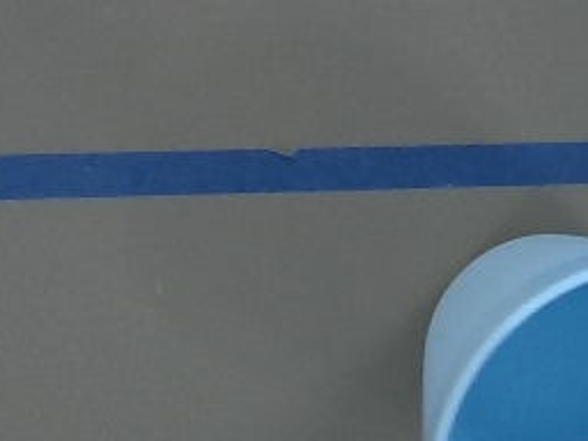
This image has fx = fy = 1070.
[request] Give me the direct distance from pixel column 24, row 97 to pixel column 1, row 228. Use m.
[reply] approx. 0.029 m
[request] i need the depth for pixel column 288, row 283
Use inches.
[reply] approx. 9.8 in
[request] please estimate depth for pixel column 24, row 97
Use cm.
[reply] approx. 24.1 cm
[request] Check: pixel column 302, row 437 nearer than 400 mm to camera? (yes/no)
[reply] yes
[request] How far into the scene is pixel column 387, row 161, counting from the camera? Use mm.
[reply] approx. 244 mm
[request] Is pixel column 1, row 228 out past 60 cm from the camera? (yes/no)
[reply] no
